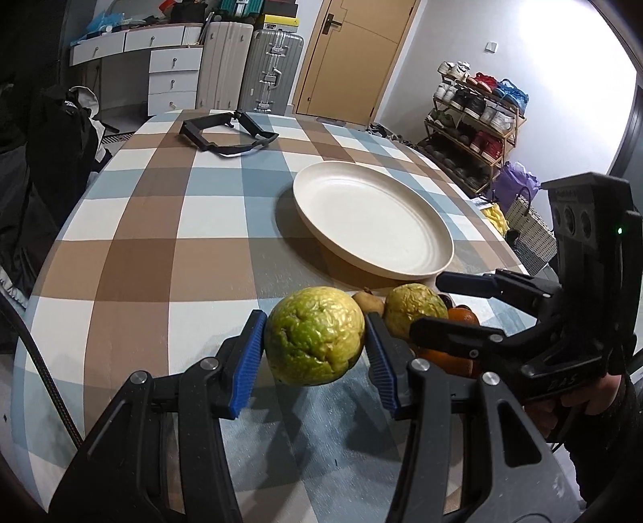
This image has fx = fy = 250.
Does pixel (160, 383) fall at a range of less than 31 mm from the camera? Yes or no?
No.
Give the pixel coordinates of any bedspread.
This photo doesn't show any bedspread.
Depth reading at pixel (362, 237)? Answer in a sentence.
Its depth is about 301 mm.
Let me know the depth of the wrinkled green-yellow fruit at (316, 336). Tell me briefly.
Looks like 102 mm.
